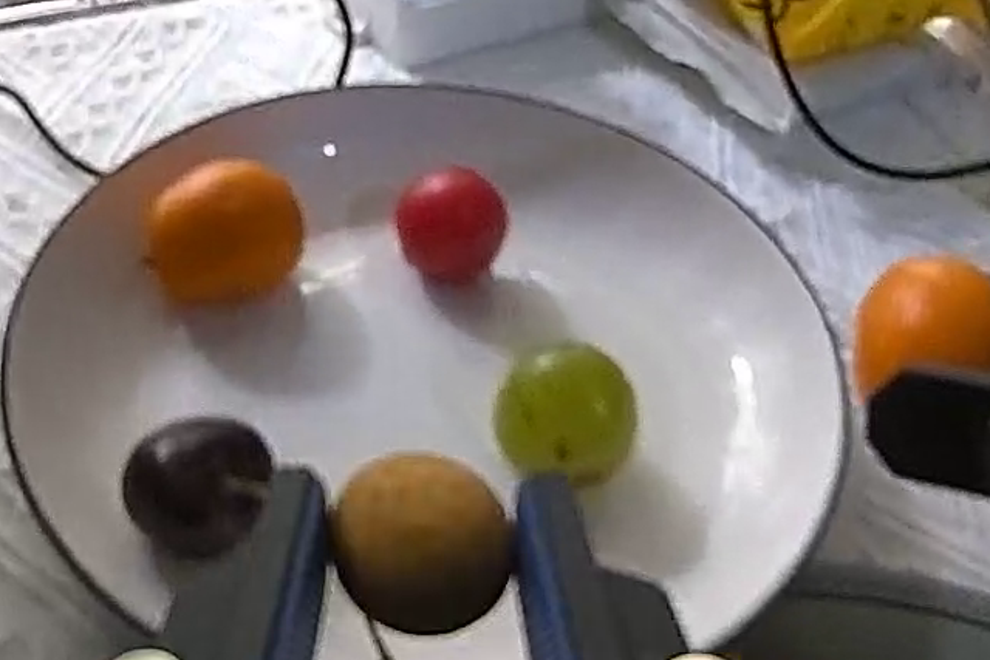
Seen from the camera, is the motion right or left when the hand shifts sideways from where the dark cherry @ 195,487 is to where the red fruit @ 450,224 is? right
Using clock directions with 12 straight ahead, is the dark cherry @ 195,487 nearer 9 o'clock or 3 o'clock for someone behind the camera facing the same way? 9 o'clock
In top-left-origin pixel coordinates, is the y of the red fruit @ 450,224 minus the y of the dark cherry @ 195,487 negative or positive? negative
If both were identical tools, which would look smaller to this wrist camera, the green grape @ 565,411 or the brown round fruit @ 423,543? the green grape
